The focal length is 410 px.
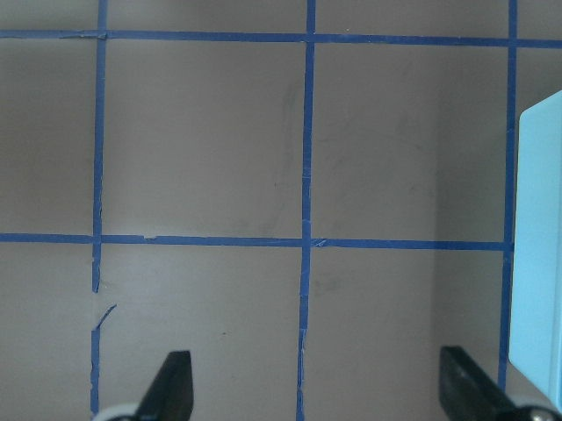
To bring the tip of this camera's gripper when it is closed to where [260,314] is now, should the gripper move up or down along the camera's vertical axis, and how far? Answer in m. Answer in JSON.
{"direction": "down", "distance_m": 0.067}

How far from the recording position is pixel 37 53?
475mm

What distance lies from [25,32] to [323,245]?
0.431 metres

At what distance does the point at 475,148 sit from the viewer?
479mm

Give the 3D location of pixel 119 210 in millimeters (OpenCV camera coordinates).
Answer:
(-197, 4, 479)

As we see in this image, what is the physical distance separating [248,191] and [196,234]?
0.081 meters

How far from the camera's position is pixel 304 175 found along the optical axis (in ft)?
1.572

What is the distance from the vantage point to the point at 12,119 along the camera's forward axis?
0.477m

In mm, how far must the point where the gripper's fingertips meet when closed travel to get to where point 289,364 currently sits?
349

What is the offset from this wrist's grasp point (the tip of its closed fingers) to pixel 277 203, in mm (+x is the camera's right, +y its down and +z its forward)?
(-21, -66, 320)

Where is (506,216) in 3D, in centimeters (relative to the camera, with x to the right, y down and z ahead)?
(26.1, 1.0, 48.1)

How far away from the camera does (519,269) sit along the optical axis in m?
0.466

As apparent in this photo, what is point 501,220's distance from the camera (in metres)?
0.481

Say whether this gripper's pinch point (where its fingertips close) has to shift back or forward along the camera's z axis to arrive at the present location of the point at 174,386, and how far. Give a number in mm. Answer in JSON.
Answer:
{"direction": "back", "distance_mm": 37}

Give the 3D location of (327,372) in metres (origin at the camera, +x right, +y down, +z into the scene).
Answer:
(0.050, 0.197, 0.485)

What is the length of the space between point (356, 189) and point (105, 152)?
299mm

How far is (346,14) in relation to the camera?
0.474 meters

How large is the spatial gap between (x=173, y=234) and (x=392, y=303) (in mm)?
272

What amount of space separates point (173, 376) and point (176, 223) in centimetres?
37.0

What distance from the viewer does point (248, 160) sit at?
0.478m

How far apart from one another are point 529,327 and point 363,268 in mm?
187

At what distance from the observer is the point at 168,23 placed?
474 millimetres
